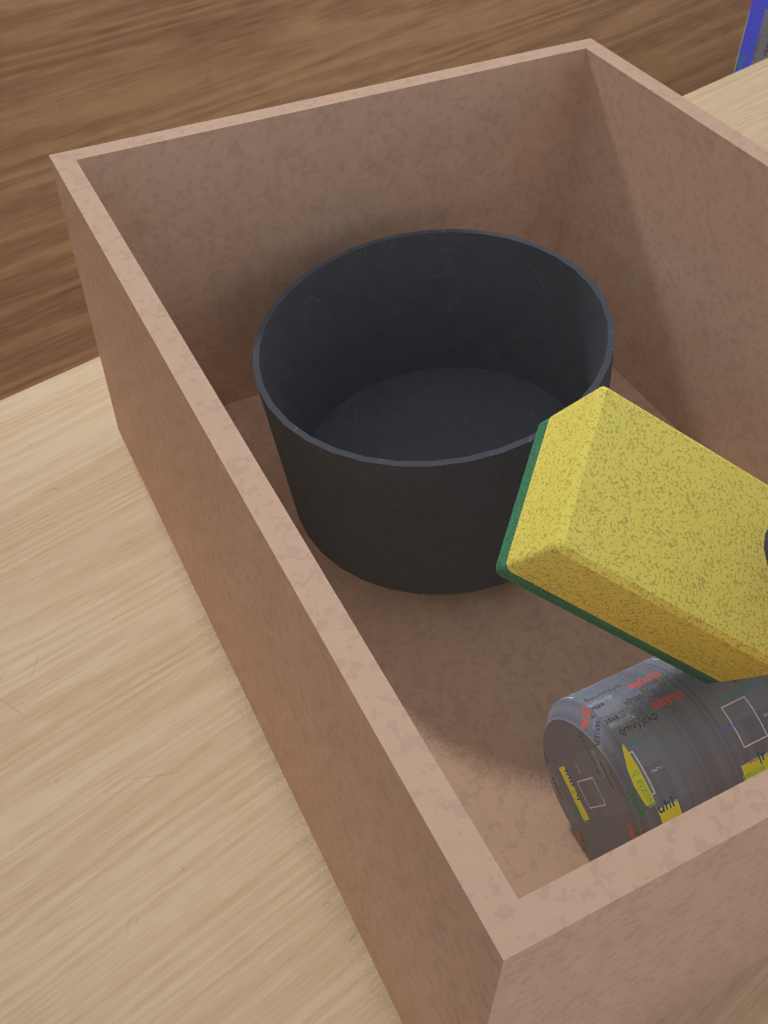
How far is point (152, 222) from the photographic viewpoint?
1.629 feet

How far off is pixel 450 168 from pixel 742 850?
415 millimetres

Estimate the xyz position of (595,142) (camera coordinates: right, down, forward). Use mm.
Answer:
(119, -208, 565)

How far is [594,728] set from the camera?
0.37 m

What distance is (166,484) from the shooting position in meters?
0.47

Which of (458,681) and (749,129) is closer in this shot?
(458,681)

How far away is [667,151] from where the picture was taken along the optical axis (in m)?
0.51

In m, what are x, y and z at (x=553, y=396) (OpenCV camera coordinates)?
(0.096, -0.065, 0.566)

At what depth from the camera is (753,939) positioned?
13.63 inches

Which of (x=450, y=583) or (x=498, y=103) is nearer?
(x=450, y=583)

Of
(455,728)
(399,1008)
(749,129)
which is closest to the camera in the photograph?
(399,1008)

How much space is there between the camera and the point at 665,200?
1.731 feet

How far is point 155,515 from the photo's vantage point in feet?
1.77

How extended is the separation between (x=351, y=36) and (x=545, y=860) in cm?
85.8

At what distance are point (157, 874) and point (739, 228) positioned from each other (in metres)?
0.40

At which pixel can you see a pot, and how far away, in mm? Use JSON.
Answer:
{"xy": [425, 390], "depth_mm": 582}

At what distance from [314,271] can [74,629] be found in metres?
0.22

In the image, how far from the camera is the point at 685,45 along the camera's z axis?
53.88 inches
